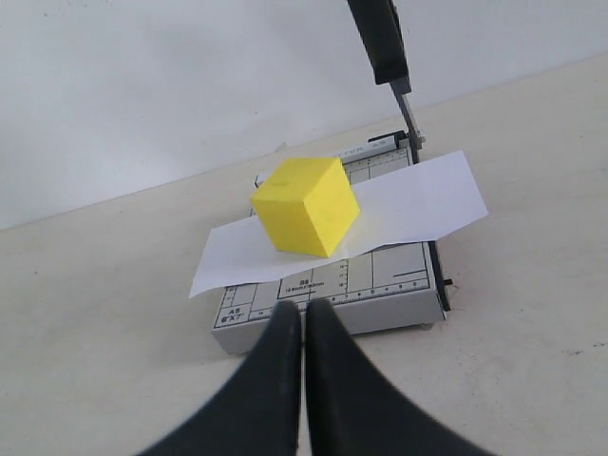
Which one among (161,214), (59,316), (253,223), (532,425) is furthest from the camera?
(161,214)

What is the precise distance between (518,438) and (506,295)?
4.04 inches

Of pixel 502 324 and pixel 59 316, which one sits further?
pixel 59 316

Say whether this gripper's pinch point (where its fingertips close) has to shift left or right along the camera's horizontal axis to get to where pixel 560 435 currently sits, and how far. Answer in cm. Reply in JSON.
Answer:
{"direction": "right", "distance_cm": 13.9}

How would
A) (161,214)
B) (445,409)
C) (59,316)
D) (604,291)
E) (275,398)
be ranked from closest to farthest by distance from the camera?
(275,398) → (445,409) → (604,291) → (59,316) → (161,214)

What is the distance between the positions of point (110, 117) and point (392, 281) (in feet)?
1.728

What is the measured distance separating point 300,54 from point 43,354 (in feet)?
1.487

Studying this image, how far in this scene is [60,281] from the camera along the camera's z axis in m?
0.624

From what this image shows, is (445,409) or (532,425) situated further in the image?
(445,409)

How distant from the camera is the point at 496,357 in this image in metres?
0.302

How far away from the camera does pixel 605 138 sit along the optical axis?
430 mm

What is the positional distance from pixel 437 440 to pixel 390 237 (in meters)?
0.318

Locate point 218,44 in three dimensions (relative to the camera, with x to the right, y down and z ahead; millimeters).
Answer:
(-108, -209, 599)

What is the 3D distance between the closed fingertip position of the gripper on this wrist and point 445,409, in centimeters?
21.1

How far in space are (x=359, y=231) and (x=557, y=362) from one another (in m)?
0.170

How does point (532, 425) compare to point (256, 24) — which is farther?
point (256, 24)

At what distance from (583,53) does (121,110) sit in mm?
605

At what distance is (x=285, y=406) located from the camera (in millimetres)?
72

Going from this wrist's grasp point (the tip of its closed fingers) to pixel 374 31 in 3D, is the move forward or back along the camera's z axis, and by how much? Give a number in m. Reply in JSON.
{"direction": "forward", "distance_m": 0.149}

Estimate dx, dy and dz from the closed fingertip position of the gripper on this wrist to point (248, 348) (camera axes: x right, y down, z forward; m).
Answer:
(-0.043, 0.081, 0.257)

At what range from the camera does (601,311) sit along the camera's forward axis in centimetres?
30.0

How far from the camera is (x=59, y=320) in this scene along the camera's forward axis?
546mm

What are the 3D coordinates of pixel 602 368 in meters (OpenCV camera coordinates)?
(0.173, 0.092, 0.272)

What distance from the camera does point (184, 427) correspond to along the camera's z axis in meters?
0.066

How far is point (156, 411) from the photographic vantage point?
377 millimetres

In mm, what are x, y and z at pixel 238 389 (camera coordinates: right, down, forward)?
(-10, 29, 77)

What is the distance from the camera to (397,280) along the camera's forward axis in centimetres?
33.5
